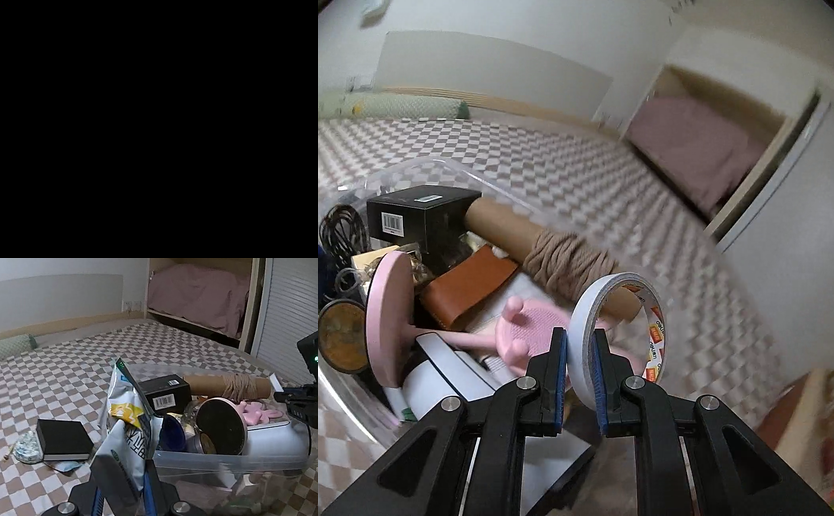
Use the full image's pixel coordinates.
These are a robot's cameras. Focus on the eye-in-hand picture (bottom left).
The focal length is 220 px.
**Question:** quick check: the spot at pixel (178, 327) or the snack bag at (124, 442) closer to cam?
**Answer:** snack bag at (124, 442)

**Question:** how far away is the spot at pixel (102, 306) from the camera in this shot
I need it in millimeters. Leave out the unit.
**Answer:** 1315

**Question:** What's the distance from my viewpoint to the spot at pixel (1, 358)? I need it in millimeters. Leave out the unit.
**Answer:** 824

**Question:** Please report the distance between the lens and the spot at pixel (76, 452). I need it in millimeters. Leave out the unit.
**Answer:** 415

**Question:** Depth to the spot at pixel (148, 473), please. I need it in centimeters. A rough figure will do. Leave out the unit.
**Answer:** 10

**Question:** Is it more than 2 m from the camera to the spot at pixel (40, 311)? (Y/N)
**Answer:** N

